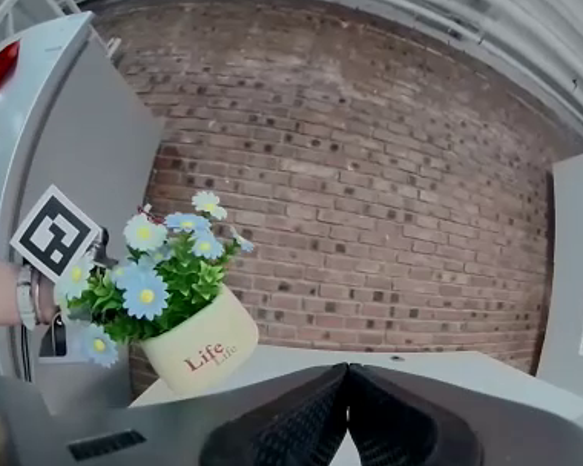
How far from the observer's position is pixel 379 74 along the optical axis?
3.212 ft

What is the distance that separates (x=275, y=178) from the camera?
0.924m

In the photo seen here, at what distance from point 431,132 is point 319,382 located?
120.8 centimetres

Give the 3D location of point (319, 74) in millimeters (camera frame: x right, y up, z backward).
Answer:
(98, 733, -977)

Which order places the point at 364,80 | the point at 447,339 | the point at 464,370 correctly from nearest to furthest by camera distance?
the point at 464,370 < the point at 447,339 < the point at 364,80

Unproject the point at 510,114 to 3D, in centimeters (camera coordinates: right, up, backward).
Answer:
(127.9, 79.6, -96.3)

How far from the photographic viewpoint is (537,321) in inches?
32.22

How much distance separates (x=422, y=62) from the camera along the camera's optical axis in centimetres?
99.4

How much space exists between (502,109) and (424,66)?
0.570 meters

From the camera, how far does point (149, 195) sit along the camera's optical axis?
0.925 metres

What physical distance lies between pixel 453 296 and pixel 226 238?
1008 millimetres

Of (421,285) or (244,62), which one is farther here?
(244,62)

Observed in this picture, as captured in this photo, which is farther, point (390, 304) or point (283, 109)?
point (283, 109)

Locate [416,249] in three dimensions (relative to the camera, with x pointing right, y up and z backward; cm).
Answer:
(52.5, -6.2, -88.6)

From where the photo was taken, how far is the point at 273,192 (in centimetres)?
91.8

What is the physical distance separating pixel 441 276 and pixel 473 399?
3.326 feet

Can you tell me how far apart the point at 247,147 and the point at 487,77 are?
1.494m

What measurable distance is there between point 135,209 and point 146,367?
578mm

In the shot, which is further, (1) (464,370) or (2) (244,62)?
(2) (244,62)

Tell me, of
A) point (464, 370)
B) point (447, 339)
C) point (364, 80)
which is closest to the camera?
point (464, 370)

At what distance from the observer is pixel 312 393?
0.246 feet

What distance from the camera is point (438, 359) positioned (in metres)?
0.731

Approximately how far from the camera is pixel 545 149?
3.075ft
